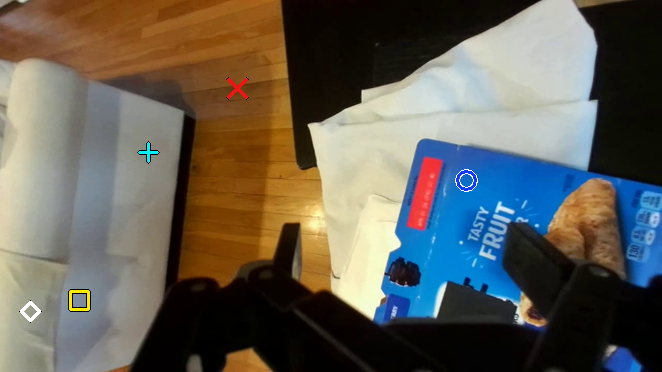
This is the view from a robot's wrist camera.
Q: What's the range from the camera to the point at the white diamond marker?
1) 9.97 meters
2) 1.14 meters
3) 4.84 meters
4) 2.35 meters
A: 2
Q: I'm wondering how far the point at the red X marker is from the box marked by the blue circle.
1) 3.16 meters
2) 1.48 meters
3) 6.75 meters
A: 2
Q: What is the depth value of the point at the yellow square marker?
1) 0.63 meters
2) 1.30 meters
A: 2
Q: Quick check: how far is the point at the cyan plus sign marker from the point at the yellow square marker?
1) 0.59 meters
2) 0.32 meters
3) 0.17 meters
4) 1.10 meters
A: 1
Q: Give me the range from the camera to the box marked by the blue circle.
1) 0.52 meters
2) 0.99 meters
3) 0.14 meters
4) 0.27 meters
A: 4
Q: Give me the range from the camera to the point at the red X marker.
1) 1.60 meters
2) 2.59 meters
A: 1
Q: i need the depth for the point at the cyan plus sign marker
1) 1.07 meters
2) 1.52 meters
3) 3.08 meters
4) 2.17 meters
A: 2
